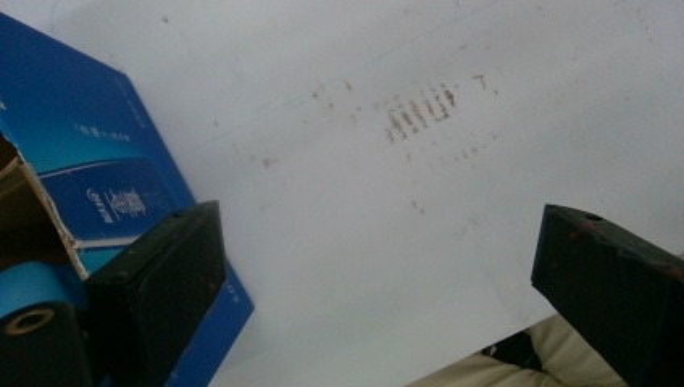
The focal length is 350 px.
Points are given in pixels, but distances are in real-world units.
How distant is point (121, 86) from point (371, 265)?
0.871ft

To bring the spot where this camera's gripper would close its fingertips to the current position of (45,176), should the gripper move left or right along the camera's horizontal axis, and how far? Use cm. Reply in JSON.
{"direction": "left", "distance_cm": 14.4}

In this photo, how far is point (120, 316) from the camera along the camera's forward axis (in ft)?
0.197

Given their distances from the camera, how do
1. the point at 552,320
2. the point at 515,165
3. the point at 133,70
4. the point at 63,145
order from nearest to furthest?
the point at 63,145 < the point at 133,70 < the point at 515,165 < the point at 552,320

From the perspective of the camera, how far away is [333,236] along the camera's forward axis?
13.05 inches

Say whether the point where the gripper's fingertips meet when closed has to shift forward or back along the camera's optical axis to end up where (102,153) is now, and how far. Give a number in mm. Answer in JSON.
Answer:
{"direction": "forward", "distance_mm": 96}

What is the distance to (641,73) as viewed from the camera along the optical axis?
0.342 metres

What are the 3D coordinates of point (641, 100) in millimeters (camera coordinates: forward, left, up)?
(344, -296, 93)

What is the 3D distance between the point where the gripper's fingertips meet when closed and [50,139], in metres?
0.168

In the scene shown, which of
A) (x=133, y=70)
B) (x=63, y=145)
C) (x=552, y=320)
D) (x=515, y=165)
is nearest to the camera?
(x=63, y=145)

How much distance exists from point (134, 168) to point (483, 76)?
1.007ft

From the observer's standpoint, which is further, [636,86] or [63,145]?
[636,86]

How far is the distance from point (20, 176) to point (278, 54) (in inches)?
8.40

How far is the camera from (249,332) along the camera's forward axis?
1.089ft

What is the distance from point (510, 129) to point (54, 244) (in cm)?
39.7

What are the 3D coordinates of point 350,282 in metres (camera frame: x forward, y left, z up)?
(0.335, -0.008, -0.085)

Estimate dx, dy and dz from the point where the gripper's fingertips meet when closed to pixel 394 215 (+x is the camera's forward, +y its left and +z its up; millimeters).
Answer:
(221, -40, -13)

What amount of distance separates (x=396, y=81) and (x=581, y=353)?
1.505 feet

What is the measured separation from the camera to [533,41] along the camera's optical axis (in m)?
0.334

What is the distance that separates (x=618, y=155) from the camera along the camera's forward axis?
1.132 feet

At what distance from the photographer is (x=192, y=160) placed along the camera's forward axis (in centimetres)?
31.9

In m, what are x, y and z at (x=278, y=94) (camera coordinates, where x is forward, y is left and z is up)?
(0.321, 0.059, 0.092)

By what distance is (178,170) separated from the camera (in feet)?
1.018

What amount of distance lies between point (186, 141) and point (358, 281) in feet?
0.677

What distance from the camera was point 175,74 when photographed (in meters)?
0.314

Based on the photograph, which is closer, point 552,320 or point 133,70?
point 133,70

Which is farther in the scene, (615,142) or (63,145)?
(615,142)
